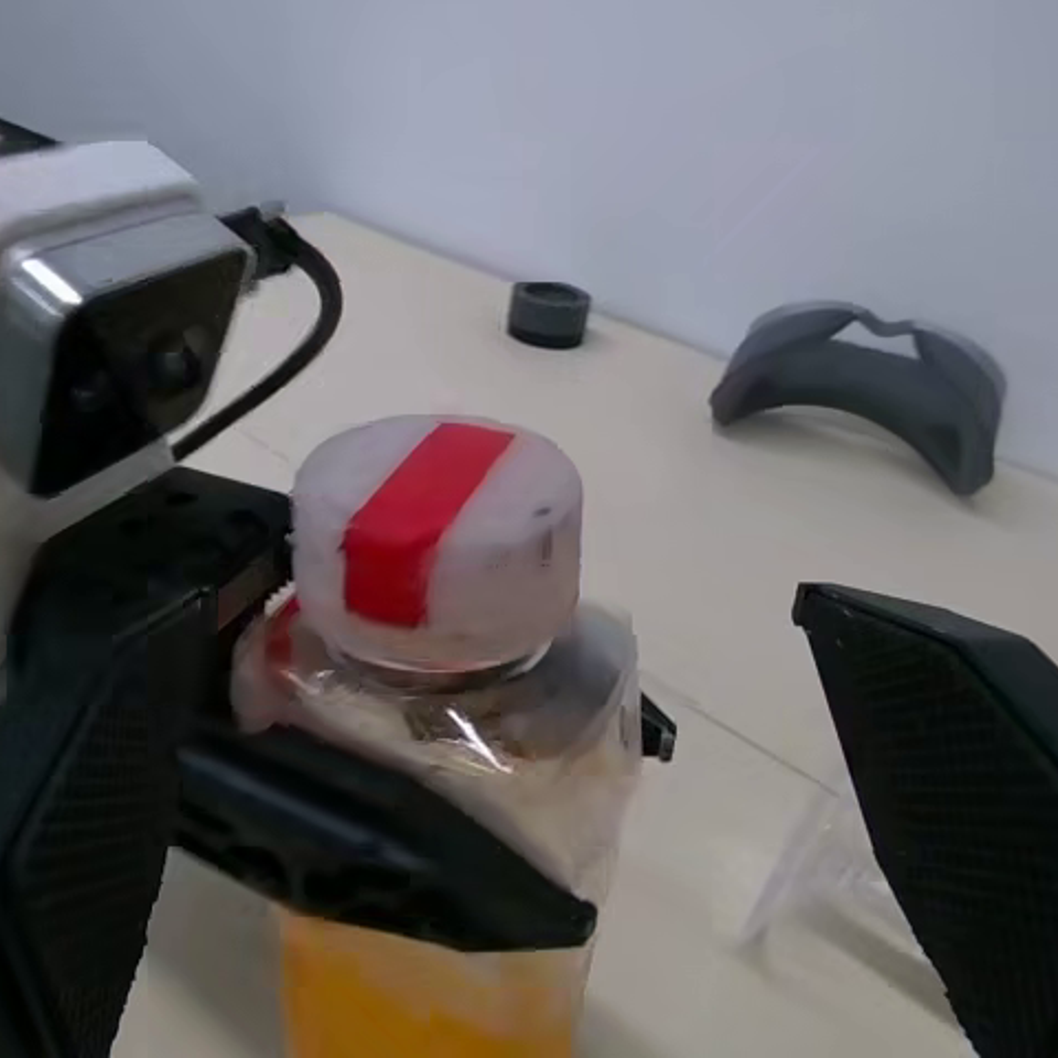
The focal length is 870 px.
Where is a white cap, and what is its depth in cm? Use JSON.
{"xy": [437, 527], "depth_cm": 11.0}
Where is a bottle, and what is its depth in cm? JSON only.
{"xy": [437, 649], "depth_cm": 11.3}
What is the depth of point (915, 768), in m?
0.079
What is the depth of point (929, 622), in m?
0.081
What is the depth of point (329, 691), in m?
0.124
